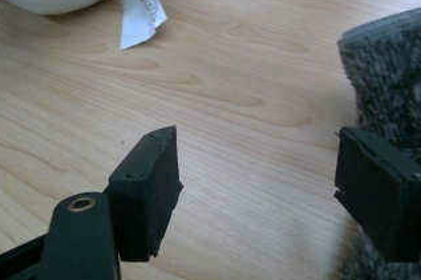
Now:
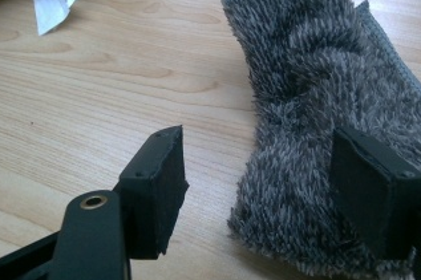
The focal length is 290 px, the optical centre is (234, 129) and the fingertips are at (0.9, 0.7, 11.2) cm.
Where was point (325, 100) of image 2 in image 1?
out of view
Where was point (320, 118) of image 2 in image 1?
out of view
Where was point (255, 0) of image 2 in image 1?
[384, 48]
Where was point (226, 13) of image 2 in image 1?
[343, 56]
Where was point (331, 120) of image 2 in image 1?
out of view
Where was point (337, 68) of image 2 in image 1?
out of view
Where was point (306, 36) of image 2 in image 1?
out of view
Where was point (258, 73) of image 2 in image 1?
[372, 121]
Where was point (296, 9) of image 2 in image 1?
out of view
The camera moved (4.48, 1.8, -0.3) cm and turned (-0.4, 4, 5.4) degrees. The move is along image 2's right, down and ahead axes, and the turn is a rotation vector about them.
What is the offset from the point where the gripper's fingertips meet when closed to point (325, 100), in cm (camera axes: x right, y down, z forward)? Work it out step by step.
Match in image 1: out of view, so can't triangulate
Estimated depth ~ 12.7 cm
Right of the camera = (x - centre x) * depth / focal length = (325 - 234) * 12.7 / 290 = 4.0 cm
Down from the camera = (y - centre y) * depth / focal length = (100 - 129) * 12.7 / 290 = -1.3 cm
From the fingertips = (right, down, depth) - fingertips = (4.0, -1.3, 12.7) - (0.9, 0.7, 11.2) = (3.1, -2.0, 1.5) cm
Would the fingertips close on that exact spot? no
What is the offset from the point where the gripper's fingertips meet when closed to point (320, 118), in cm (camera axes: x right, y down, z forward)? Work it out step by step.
Match in image 1: out of view, so can't triangulate
Estimated depth ~ 12.6 cm
Right of the camera = (x - centre x) * depth / focal length = (320 - 234) * 12.6 / 290 = 3.7 cm
Down from the camera = (y - centre y) * depth / focal length = (118 - 129) * 12.6 / 290 = -0.5 cm
From the fingertips = (right, down, depth) - fingertips = (3.7, -0.5, 12.6) - (0.9, 0.7, 11.2) = (2.8, -1.2, 1.4) cm
Would the fingertips close on that exact spot? no
